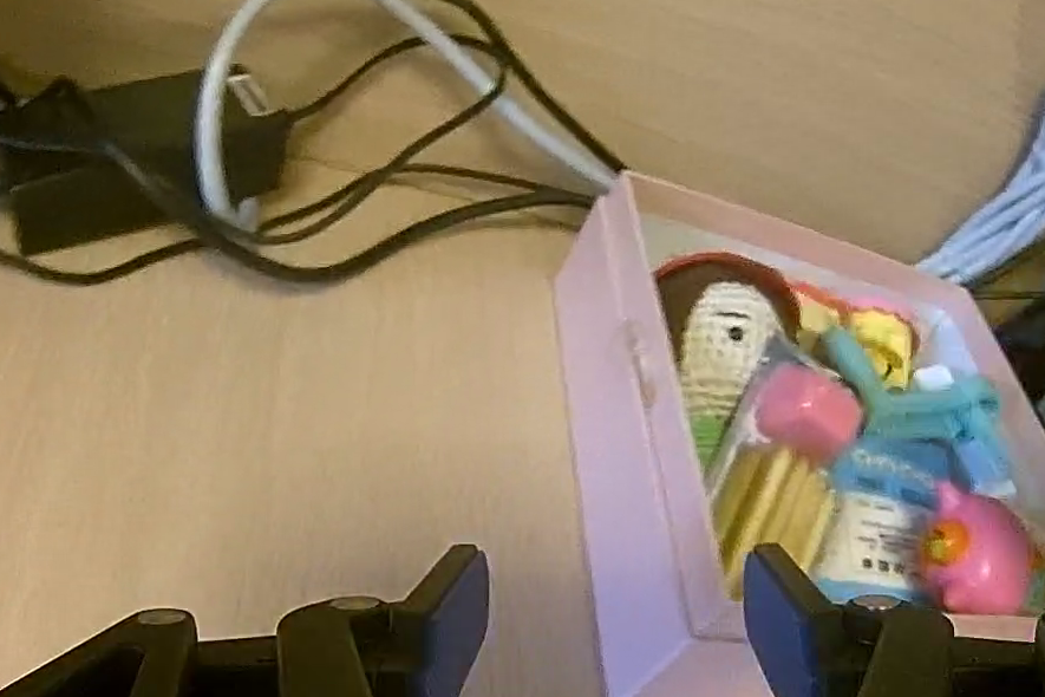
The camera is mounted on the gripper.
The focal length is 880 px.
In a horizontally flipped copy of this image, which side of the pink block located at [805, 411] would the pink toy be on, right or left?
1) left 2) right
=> 1
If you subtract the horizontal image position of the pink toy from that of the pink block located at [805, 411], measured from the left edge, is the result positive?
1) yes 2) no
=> 2
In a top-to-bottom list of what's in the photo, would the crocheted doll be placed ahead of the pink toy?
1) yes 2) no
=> 1
